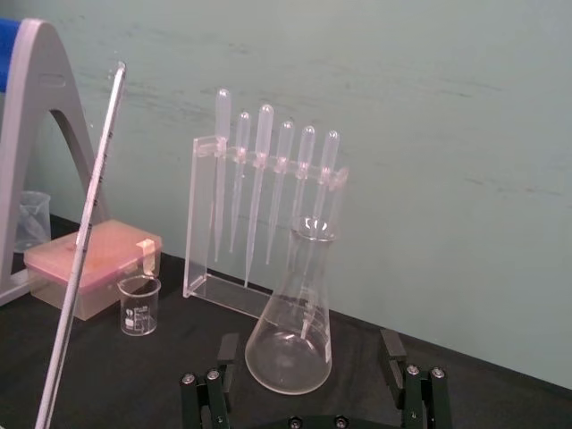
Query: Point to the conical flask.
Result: <290, 332>
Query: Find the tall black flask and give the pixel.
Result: Not in view
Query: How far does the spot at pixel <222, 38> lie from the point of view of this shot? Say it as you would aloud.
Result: Sixty-six centimetres
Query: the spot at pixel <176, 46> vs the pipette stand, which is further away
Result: The spot at pixel <176, 46>
